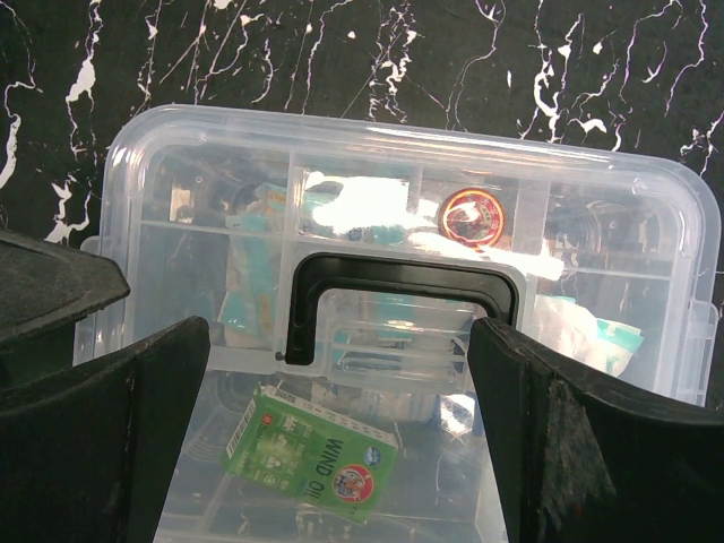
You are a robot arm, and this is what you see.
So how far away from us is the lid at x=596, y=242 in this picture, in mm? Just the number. 156
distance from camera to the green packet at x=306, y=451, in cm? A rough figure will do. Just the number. 16
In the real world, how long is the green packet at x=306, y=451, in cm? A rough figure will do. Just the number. 6
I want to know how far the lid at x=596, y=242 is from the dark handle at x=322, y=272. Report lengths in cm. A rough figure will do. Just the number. 10
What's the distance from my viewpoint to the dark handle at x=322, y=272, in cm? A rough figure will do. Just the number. 15
